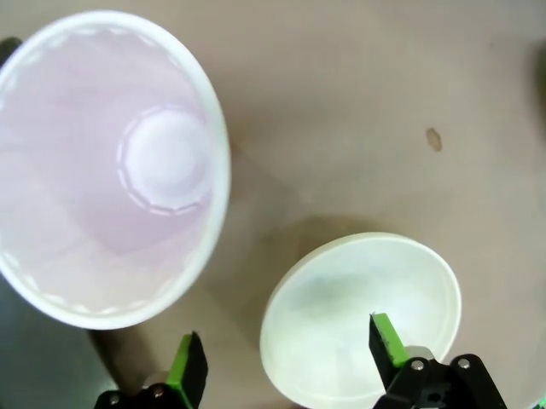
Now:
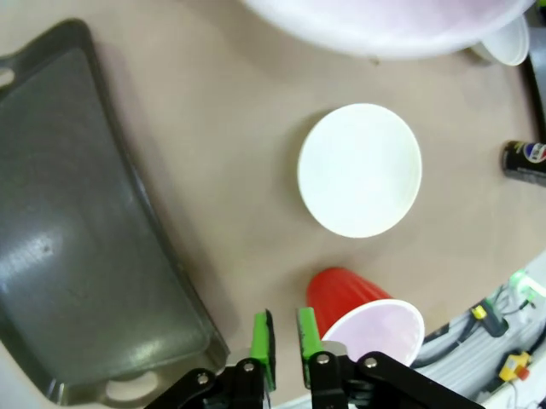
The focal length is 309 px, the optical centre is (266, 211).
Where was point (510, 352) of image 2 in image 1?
out of view
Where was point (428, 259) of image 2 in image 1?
hidden
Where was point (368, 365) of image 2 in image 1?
on the gripper
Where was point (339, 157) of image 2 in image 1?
[362, 296]
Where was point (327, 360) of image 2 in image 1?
on the gripper
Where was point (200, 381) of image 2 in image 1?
on the gripper
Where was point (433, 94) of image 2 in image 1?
[508, 200]
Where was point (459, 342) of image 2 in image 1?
out of view
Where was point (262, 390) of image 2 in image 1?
on the gripper
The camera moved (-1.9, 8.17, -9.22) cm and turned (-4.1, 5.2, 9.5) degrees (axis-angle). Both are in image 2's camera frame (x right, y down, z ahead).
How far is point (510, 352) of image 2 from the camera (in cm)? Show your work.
Same point in image 1: out of view, so can't triangulate
Depth by eye ≈ 74.9 cm
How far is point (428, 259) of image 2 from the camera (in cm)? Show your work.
Same point in image 1: hidden, so can't triangulate
Depth by eye ≈ 37.3 cm
